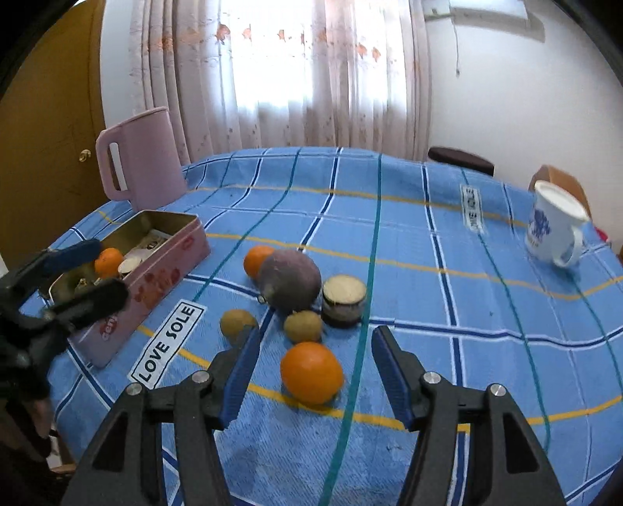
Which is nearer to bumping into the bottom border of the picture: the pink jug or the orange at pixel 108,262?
the orange
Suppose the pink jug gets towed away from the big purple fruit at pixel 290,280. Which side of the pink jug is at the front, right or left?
left
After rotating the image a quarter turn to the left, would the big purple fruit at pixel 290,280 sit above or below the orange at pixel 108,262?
above
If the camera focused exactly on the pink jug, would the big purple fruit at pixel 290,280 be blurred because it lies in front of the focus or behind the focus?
in front of the focus
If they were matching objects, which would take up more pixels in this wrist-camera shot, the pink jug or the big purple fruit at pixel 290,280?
the big purple fruit
